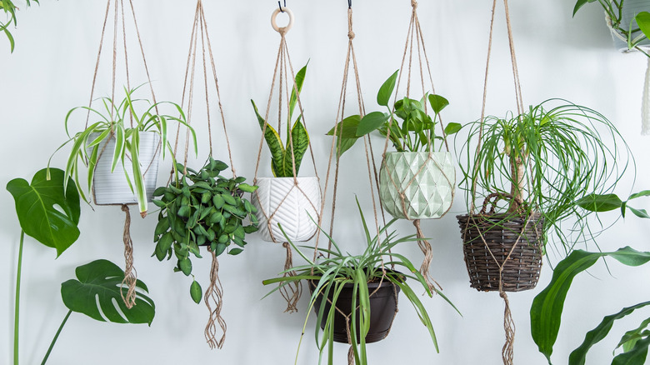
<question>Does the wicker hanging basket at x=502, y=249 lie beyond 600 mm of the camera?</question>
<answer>Yep</answer>
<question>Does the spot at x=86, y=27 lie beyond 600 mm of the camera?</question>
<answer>Yep</answer>
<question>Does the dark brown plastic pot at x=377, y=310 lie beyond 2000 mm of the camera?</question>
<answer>Nope</answer>
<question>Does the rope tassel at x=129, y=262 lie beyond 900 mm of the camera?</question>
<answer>Yep</answer>
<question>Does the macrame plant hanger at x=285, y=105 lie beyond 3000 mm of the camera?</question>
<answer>Nope</answer>
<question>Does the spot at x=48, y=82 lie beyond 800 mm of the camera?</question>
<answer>Yep</answer>
